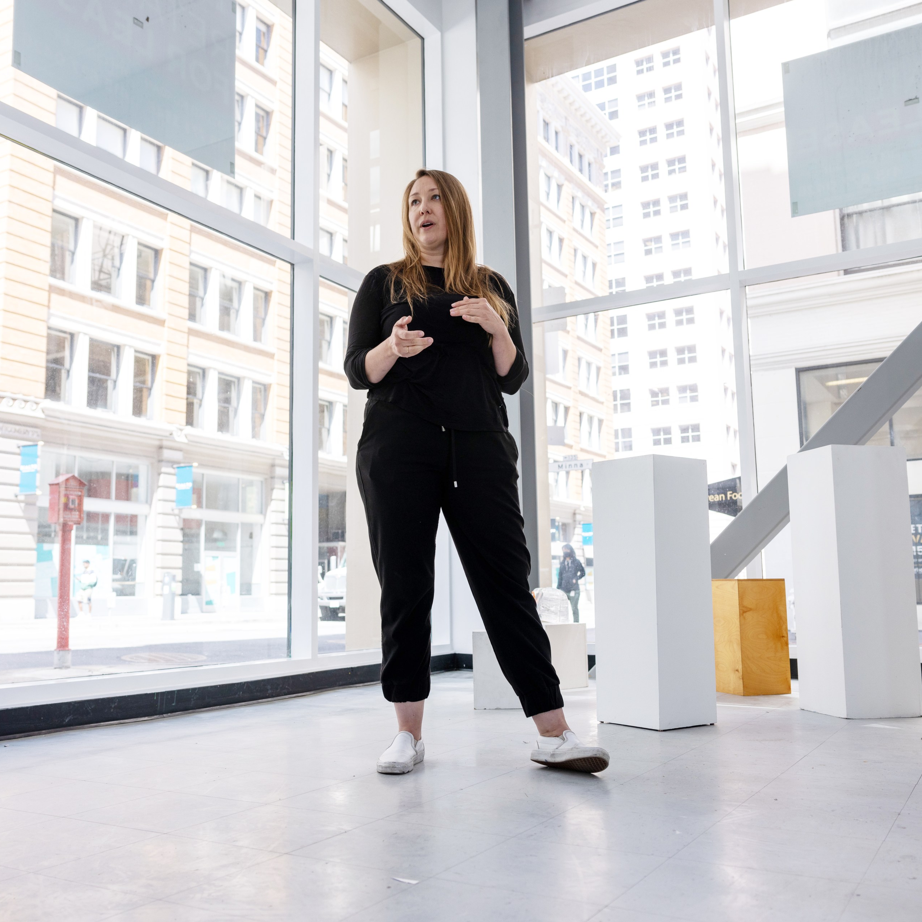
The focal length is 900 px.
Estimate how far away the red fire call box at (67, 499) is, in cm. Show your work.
Edge pixels: (68, 474), (68, 524)
Physical size ≈ 18.1 cm
Size in the image = 524 - 474 = 50 px
Depth = focal length × physical size / size in the image = 900 × 18.1 / 50 = 325.8 cm
